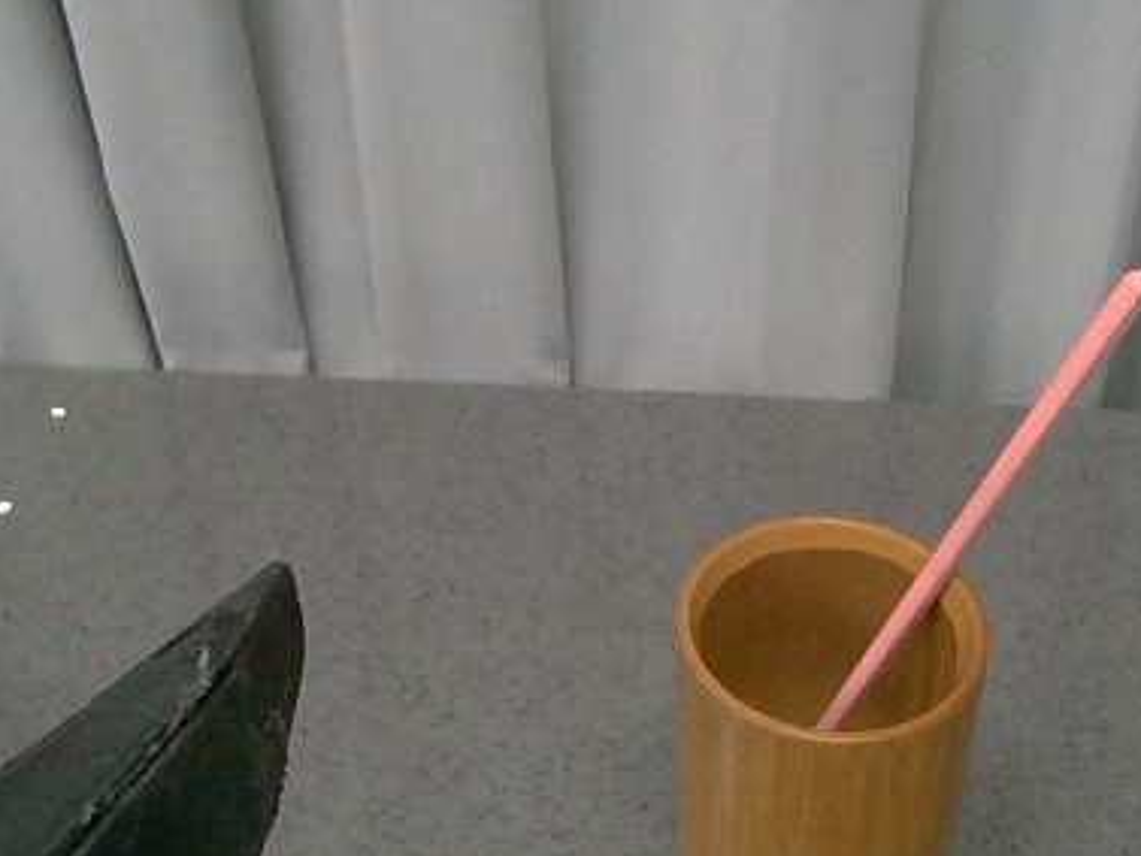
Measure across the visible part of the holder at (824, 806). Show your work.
Physical size ≈ 7.4 cm
Edge pixels: (682, 777), (963, 777)
Size in pixels = 963 - 682 = 281 px
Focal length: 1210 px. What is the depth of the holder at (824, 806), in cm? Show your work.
Depth = focal length × physical size / size in pixels = 1210 × 7.4 / 281 = 31.9 cm
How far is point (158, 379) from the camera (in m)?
0.644
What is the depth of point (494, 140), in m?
0.566
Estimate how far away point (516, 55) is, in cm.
54.9
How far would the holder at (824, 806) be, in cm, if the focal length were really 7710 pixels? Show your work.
Depth = focal length × physical size / size in pixels = 7710 × 7.4 / 281 = 203.0 cm
